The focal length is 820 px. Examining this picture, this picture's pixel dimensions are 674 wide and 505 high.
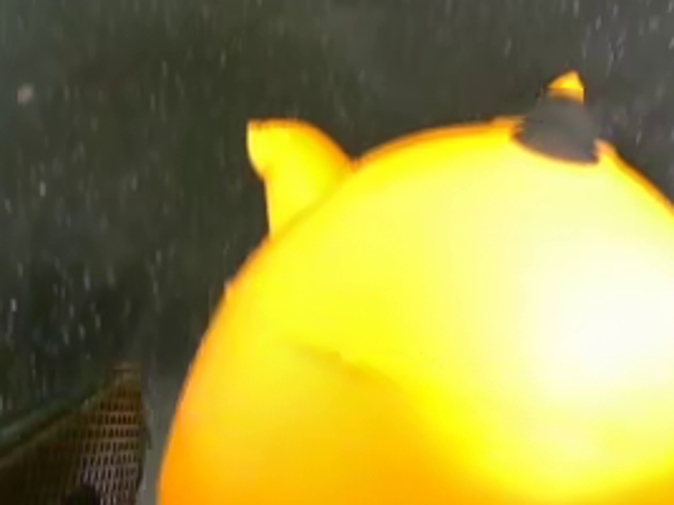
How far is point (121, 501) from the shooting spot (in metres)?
0.105

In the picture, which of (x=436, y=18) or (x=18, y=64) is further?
(x=18, y=64)

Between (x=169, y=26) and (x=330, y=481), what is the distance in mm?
158

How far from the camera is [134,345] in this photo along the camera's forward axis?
21.6 centimetres

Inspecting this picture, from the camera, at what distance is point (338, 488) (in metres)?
0.089

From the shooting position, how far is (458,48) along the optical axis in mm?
199

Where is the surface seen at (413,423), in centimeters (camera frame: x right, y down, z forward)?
(0.8, 1.8, 8.7)

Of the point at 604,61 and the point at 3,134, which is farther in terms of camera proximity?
the point at 3,134

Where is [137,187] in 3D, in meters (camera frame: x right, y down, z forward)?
(-0.049, -0.017, 0.217)

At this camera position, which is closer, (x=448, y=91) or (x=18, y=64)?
(x=448, y=91)

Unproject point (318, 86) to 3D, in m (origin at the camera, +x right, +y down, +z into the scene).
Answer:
(-0.004, -0.042, 0.207)

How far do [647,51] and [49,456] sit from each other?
0.159m

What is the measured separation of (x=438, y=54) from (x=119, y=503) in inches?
5.29

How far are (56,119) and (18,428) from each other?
15.0cm

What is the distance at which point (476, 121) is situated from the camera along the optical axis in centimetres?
19.8

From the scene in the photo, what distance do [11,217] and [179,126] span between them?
49 mm

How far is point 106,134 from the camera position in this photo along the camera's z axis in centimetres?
22.0

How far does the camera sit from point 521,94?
19.5 centimetres

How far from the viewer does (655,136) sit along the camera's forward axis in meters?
0.187

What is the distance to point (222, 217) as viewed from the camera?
0.695 feet

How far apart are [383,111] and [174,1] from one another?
6.3 centimetres
